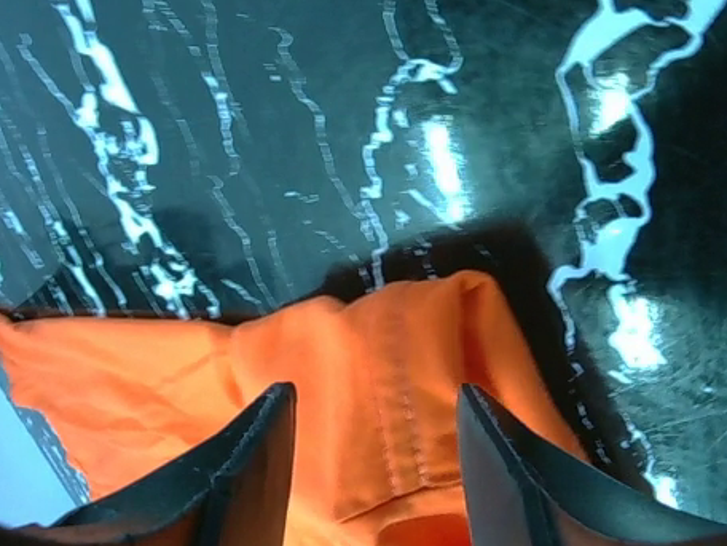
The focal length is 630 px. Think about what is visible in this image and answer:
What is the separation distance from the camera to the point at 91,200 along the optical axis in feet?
1.01

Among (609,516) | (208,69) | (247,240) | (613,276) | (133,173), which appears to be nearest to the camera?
(609,516)

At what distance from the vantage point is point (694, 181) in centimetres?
12.3

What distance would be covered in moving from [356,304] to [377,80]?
0.202 feet

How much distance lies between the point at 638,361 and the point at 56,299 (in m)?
0.38

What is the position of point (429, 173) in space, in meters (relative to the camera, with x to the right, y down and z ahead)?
(0.018, -0.026, 0.166)

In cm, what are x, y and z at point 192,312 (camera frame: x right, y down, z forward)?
(-8.1, 1.9, 29.6)

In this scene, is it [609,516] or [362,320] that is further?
[362,320]

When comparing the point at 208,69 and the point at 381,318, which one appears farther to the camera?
the point at 208,69

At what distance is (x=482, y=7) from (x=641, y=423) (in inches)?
4.29

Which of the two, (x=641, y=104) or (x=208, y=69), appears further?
(x=208, y=69)

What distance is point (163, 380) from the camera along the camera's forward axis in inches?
13.25

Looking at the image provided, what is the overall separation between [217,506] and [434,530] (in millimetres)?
125

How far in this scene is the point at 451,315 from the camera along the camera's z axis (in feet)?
0.54

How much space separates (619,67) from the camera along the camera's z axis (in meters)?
0.12

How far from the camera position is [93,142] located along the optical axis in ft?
0.92

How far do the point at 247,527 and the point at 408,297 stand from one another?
8.6cm

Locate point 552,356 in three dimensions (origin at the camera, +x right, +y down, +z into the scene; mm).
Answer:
(51, 23, 167)

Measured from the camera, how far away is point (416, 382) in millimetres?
164

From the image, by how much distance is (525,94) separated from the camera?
0.14m

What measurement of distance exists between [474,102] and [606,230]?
4.3cm

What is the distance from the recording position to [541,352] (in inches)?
6.65

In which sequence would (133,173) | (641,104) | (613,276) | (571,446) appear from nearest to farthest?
(641,104) → (613,276) → (571,446) → (133,173)
